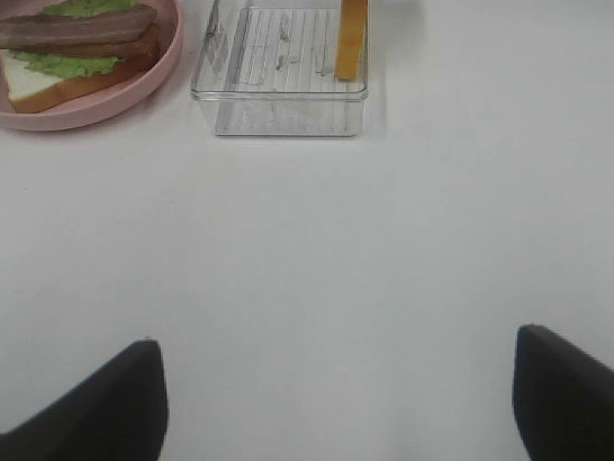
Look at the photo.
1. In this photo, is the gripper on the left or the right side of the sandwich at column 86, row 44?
Right
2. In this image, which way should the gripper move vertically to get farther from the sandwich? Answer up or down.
Down
